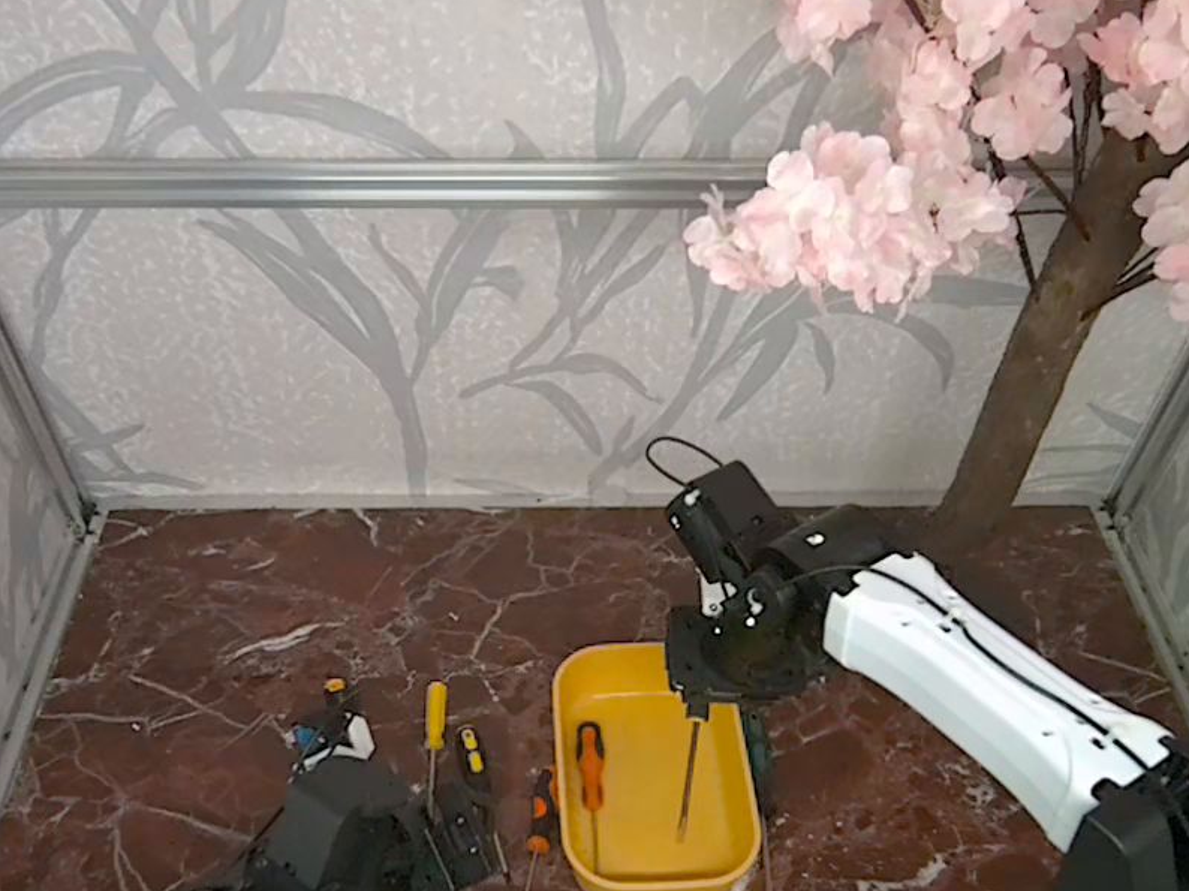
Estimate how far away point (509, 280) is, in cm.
105.7
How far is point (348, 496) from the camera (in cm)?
126.4
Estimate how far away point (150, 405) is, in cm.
117.2
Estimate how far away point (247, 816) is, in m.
0.985
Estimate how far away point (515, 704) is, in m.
1.061
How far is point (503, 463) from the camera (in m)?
1.231
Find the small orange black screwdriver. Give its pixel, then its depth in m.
(544, 788), 0.985 m
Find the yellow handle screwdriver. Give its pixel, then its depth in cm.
(436, 703), 104.7 cm
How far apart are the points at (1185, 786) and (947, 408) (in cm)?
72.5
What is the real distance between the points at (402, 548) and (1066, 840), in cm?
80.2
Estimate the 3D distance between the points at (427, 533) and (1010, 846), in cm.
66.1
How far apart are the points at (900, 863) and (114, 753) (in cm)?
72.3
